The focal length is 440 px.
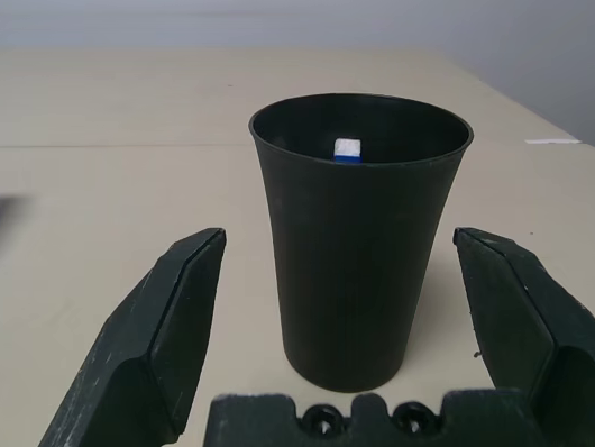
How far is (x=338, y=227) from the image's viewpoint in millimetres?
158

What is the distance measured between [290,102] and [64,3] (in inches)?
47.30

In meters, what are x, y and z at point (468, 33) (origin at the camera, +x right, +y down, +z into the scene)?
(0.471, -0.523, 1.197)

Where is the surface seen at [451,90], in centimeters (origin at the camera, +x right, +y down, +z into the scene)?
(24.7, -21.3, 70.1)

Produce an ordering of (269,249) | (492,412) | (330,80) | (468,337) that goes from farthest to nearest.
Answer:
(330,80) > (269,249) > (468,337) > (492,412)

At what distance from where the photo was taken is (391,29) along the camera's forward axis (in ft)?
3.868

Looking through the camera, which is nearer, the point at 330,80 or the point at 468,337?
the point at 468,337

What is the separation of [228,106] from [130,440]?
0.567 metres

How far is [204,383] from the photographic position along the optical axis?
209 mm

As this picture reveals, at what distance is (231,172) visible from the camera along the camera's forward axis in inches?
16.38

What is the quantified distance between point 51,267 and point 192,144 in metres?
0.230

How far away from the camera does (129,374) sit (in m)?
0.079

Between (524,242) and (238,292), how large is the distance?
205 millimetres

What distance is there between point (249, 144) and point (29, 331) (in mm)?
297

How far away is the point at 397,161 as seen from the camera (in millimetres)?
208

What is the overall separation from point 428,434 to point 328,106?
171mm

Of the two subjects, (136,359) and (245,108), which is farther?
(245,108)

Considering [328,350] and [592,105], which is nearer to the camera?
[328,350]

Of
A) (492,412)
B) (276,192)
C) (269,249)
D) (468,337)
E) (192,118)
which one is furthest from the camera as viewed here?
(192,118)

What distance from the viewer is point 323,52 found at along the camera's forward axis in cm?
97.4

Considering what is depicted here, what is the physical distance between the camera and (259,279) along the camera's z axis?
0.908 feet

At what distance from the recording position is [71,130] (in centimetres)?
51.4

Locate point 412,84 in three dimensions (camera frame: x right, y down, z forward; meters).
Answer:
(0.191, -0.230, 0.728)
